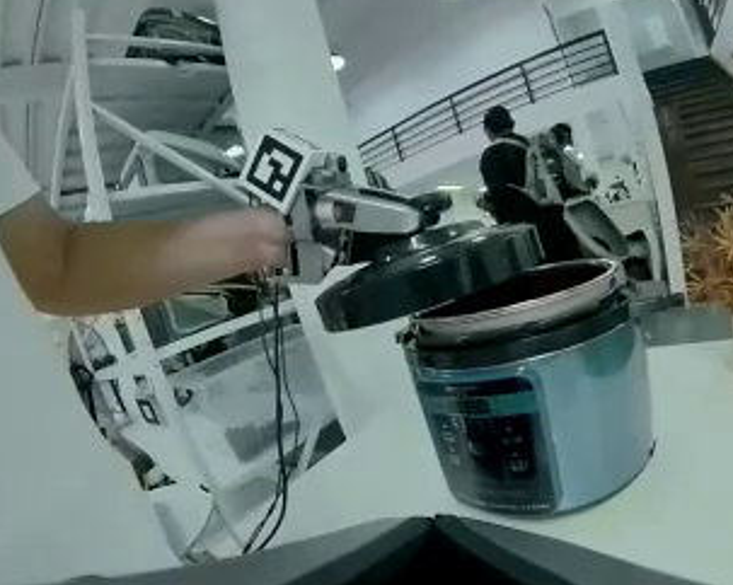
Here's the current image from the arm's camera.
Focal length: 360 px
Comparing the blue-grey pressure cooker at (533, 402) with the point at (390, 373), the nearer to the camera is the blue-grey pressure cooker at (533, 402).
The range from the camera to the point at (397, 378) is 1145 mm.
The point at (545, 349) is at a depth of 243 mm.
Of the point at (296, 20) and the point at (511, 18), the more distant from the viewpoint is the point at (511, 18).
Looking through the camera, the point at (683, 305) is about 1838 mm away.
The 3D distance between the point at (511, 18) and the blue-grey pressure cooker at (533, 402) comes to 7361 mm.
